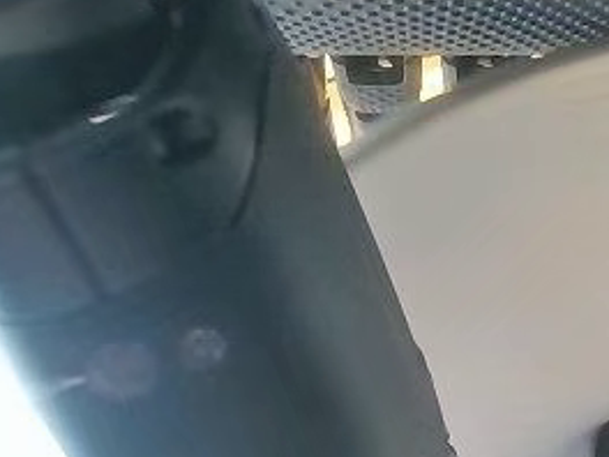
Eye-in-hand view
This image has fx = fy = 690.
Measured from the camera, the spot at <573, 257> is 137 mm away.
The photo places the spot at <367, 441> at a depth of 71 mm.
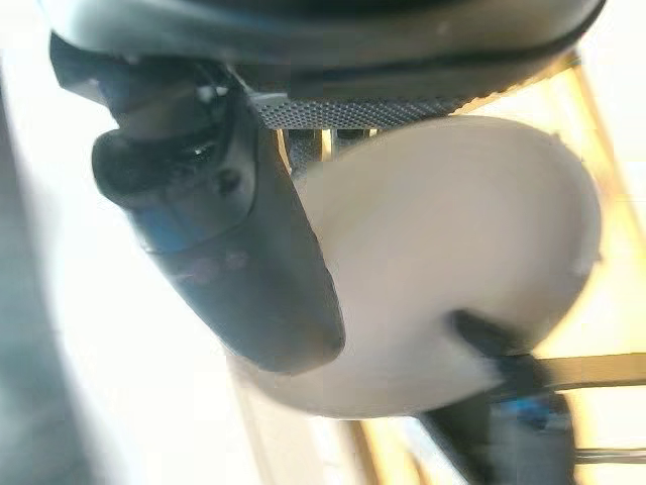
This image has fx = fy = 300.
Measured from the camera, the spot at <535, 285> is 169 mm away.
The photo places the spot at <301, 296> at a depth of 68 mm.
